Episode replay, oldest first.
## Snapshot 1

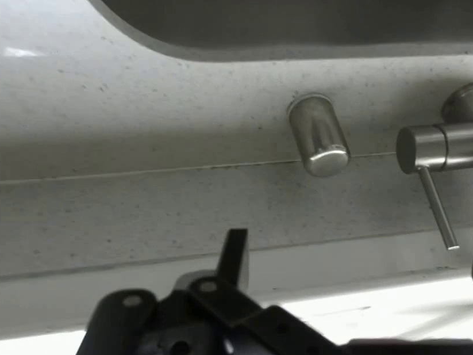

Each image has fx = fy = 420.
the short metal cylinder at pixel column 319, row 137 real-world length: 8 centimetres.
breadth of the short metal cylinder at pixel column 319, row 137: 4 centimetres.
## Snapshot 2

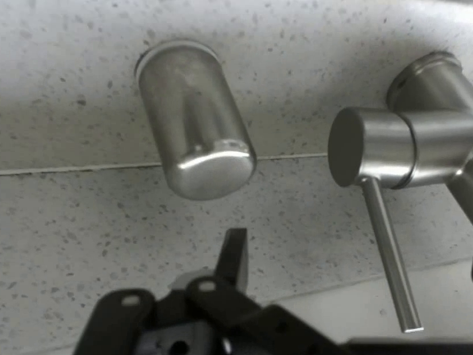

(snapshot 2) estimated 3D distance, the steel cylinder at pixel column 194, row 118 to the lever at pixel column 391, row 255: 11 centimetres.
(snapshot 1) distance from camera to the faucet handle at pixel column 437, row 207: 36 centimetres.
